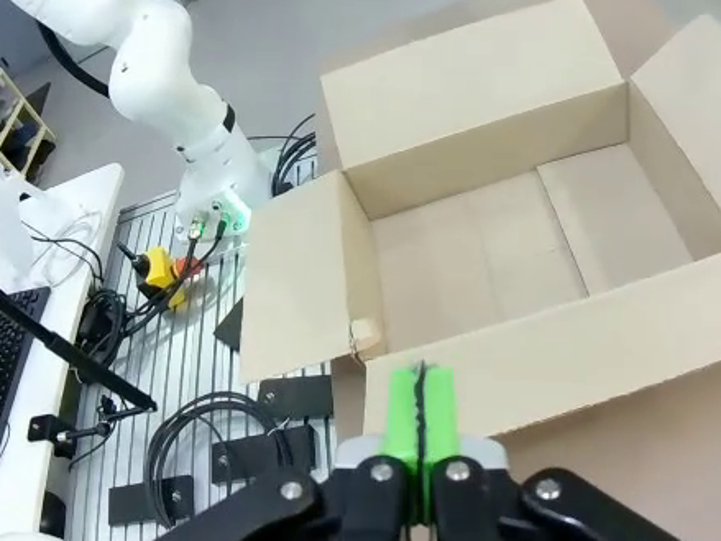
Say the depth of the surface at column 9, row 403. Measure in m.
0.881 m from the camera.
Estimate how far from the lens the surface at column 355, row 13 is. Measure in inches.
About 111.3 in from the camera.
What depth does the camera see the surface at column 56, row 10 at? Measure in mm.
It's about 693 mm away.
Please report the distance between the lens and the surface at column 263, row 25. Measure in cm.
Its depth is about 308.9 cm.
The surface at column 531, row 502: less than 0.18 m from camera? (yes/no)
yes
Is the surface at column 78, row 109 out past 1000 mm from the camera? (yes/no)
yes
